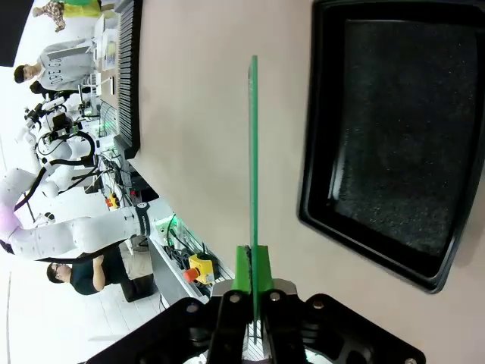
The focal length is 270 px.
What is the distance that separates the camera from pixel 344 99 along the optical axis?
0.650 ft

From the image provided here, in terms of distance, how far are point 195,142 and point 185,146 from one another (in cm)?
4.0

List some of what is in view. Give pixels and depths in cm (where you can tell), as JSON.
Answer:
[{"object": "PCB", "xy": [253, 151]}, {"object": "tray", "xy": [324, 113], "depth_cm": 20.1}]

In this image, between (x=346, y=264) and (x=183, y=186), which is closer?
(x=346, y=264)

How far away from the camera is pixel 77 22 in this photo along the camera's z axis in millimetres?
3499

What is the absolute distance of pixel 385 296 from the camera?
0.675 feet

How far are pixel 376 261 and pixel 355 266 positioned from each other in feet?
0.181

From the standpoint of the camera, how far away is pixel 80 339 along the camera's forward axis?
2364mm

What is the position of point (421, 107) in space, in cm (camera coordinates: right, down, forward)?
(11.6, -5.3, 14.7)

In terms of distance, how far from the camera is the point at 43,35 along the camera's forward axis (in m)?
3.212

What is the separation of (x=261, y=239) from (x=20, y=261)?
480.2 centimetres

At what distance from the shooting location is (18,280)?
287.7 cm

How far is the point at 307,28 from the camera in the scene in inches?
8.55

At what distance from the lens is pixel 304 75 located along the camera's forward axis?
0.776ft

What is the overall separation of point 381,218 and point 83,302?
146.84 inches

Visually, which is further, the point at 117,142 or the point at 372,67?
the point at 117,142

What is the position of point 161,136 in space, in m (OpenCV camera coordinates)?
(-0.184, -0.115, 0.582)

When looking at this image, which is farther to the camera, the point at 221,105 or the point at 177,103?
the point at 177,103
